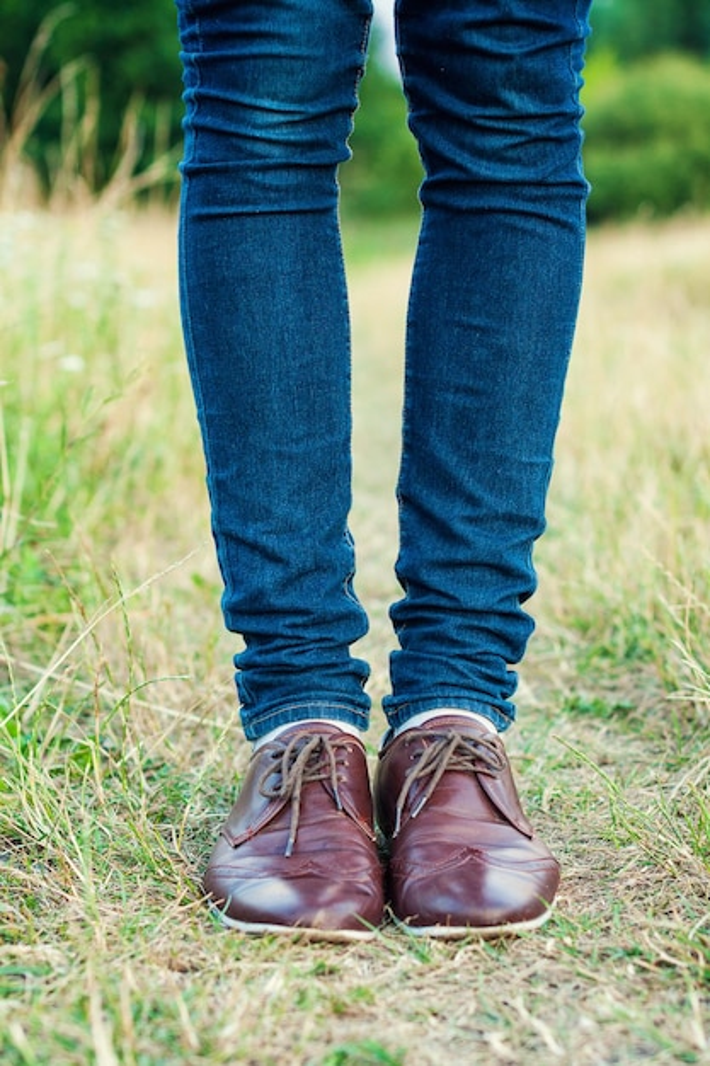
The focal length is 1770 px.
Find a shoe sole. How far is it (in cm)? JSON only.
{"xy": [292, 930], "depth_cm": 104.9}
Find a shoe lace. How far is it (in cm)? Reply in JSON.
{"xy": [302, 773], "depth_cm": 112.2}
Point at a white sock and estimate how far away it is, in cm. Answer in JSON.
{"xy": [305, 722], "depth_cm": 114.3}
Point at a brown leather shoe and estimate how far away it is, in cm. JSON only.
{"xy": [460, 835], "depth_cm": 110.6}
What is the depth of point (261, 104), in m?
1.072
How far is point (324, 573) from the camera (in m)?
1.140
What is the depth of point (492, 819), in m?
1.127
